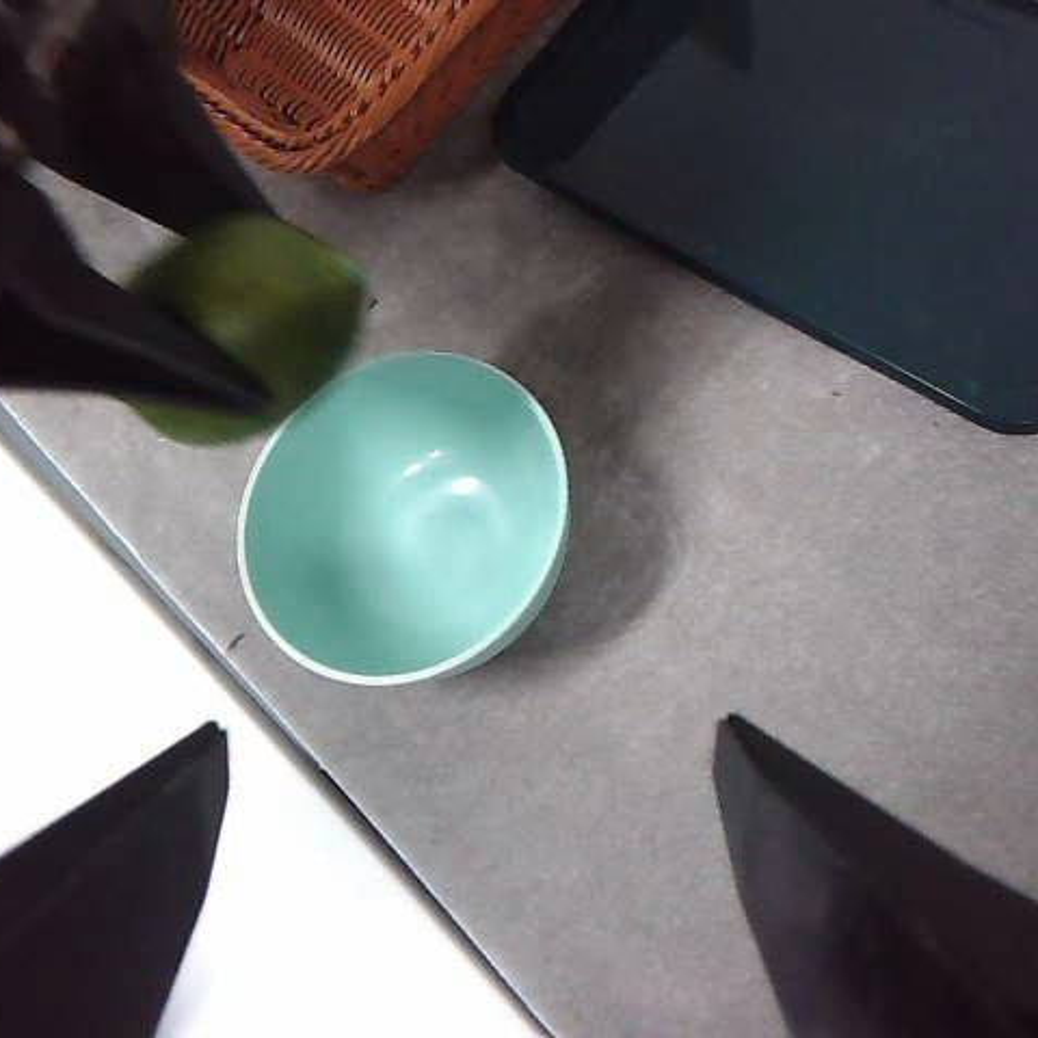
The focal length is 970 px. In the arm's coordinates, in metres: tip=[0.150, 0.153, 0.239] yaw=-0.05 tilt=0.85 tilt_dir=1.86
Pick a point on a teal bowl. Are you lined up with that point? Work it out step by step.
Teal bowl: pixel (405, 502)
Going straight down, the gripper lands at: (712, 874)
Offset right in the image ≈ -0.104 m
Offset up in the image ≈ 0.140 m
Image right, in the arm's axes = (cos(yaw), sin(yaw)) = (cos(-0.05), sin(-0.05)) = (0.999, -0.050)
Image up, in the arm's axes = (-sin(yaw), cos(yaw)) = (0.050, 0.999)
Move = offset right · image right + offset up · image up = -0.104 · (0.999, -0.050) + 0.140 · (0.050, 0.999) = (-0.097, 0.145) m
Goal = tip + move = (0.150, 0.153) + (-0.097, 0.145) = (0.053, 0.298) m
Length of the move = √((-0.097)² + 0.145²) = 0.174 m
Lined up (within 0.02 m)? 0.174 ≥ 0.02, so no
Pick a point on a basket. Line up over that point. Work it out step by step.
Basket: pixel (301, 81)
Going straight down, the gripper lands at: (712, 874)
Offset right in the image ≈ -0.160 m
Offset up in the image ≈ 0.369 m
Image right, in the arm's axes = (cos(yaw), sin(yaw)) = (cos(-0.05), sin(-0.05)) = (0.999, -0.050)
Image up, in the arm's axes = (-sin(yaw), cos(yaw)) = (0.050, 0.999)
Move = offset right · image right + offset up · image up = -0.160 · (0.999, -0.050) + 0.369 · (0.050, 0.999) = (-0.141, 0.377) m
Goal = tip + move = (0.150, 0.153) + (-0.141, 0.377) = (0.009, 0.530) m
Length of the move = √((-0.141)² + 0.377²) = 0.403 m
Lined up to begin with (within 0.02 m)? 0.403 ≥ 0.02, so no
